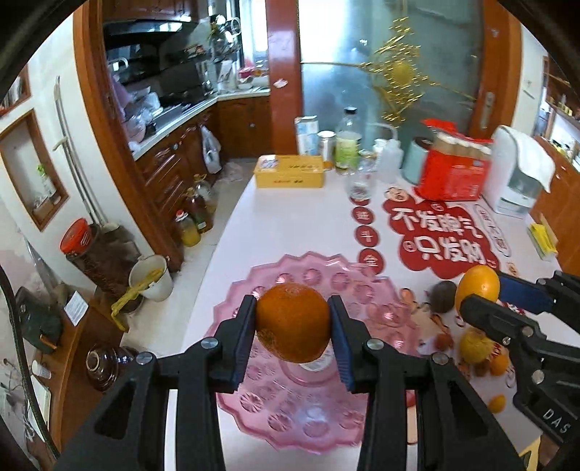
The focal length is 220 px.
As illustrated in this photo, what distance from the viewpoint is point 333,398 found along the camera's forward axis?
237 mm

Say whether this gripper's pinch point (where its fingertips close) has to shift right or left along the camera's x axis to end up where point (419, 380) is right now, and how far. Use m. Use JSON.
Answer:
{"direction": "right", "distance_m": 0.047}

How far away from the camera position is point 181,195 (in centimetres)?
136.3

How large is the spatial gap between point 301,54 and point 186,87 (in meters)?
1.492

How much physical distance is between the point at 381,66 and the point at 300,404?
79.6 centimetres

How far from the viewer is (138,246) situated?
1.115 meters

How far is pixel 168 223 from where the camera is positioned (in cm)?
123.1

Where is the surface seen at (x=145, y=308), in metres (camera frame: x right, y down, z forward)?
(-0.856, 0.373, 1.103)

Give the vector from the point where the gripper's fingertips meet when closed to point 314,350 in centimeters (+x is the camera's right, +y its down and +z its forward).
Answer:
(1.3, 1.7, -2.9)

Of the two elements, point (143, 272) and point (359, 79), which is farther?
point (143, 272)

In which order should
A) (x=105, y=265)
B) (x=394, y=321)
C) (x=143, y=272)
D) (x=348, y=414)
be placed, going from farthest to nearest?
(x=143, y=272)
(x=105, y=265)
(x=394, y=321)
(x=348, y=414)

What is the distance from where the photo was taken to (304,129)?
59.0 centimetres

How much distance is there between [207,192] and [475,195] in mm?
1580

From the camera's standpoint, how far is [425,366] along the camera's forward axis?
0.205 feet

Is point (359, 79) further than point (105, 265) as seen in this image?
No

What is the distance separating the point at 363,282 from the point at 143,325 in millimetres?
1258

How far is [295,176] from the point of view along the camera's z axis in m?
0.552

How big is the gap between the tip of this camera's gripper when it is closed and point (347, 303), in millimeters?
219

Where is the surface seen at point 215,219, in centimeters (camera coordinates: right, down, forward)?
(-54.0, -19.7, 158.9)

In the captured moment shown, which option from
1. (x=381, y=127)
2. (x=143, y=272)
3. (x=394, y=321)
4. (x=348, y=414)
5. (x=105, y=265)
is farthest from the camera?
(x=143, y=272)

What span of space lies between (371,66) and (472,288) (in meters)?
0.668

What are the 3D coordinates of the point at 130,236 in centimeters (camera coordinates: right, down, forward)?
(-91.3, -5.7, 105.6)

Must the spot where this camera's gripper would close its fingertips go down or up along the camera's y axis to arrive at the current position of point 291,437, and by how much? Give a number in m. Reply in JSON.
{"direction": "down", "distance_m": 0.173}

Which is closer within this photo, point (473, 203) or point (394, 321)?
point (394, 321)

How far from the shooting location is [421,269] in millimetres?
386

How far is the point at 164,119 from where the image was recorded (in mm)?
1085

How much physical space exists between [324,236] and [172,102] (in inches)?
69.54
